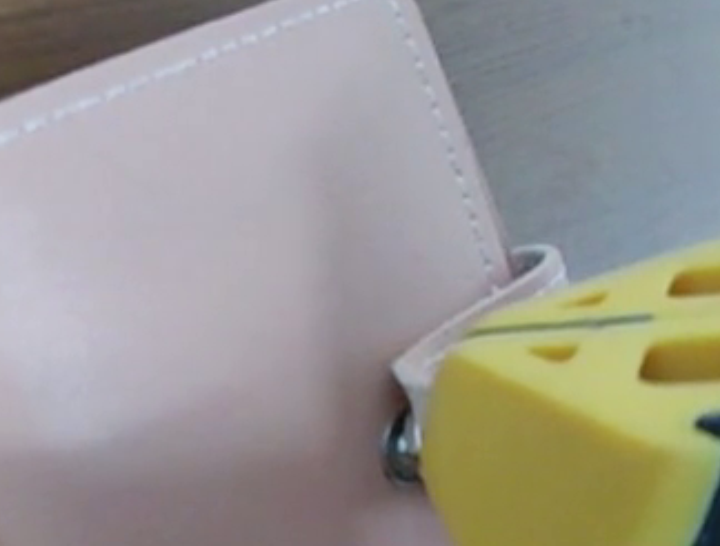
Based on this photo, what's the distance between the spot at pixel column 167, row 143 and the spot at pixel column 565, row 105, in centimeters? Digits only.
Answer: 8.8
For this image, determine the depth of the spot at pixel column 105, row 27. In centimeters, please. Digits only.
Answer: 9.9
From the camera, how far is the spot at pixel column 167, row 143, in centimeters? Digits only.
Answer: 8.7
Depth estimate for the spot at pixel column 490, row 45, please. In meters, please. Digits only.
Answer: 0.143
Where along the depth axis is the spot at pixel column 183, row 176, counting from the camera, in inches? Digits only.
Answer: 3.5
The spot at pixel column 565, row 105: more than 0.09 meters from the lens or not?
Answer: Yes
